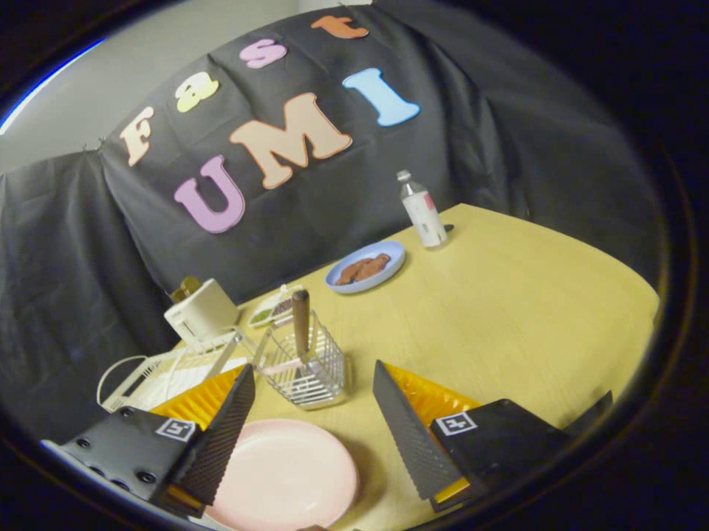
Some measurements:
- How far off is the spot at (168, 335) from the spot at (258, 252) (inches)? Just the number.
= 23.6
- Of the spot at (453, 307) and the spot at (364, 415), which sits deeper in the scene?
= spot at (453, 307)
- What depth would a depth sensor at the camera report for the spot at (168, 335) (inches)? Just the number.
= 30.3
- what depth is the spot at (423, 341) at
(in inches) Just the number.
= 11.4
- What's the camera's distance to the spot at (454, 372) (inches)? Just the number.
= 8.8
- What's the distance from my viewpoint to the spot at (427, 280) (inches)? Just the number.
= 16.1
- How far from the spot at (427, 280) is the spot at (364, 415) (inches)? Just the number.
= 10.7
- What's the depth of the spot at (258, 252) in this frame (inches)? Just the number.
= 34.3
